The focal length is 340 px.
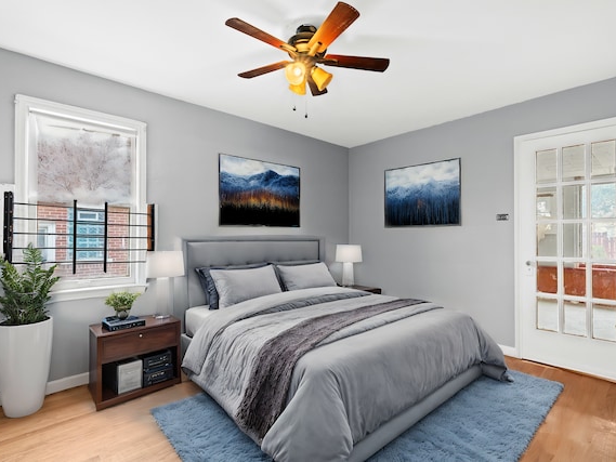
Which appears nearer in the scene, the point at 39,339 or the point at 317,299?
the point at 39,339

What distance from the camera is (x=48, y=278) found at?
2553 mm

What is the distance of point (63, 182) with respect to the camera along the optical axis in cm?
289

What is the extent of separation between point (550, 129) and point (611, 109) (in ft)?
1.49

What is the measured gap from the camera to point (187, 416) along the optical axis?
2359 millimetres

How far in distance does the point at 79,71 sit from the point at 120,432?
111 inches

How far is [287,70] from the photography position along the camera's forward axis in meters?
2.26

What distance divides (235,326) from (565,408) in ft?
8.18

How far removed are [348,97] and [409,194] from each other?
5.49 feet

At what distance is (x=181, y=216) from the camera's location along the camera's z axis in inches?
137

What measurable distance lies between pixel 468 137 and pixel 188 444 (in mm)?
3947

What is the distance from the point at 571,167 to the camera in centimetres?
320

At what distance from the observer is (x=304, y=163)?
15.3ft

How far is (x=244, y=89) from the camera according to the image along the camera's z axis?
3.20m

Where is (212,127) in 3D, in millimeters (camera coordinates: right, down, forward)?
(-1032, -1130, 3722)

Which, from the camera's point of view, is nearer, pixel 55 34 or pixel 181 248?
pixel 55 34

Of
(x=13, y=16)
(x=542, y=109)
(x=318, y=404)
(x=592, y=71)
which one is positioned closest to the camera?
(x=318, y=404)

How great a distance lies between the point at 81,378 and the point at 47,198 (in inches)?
59.9

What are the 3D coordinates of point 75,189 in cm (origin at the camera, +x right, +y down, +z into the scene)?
(-198, -35, 294)

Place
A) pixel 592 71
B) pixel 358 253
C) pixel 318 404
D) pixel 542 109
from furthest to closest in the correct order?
pixel 358 253, pixel 542 109, pixel 592 71, pixel 318 404

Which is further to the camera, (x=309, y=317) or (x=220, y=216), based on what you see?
(x=220, y=216)

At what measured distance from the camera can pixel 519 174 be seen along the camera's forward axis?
3.50 metres

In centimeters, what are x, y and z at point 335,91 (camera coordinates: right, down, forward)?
(26, -133, 325)
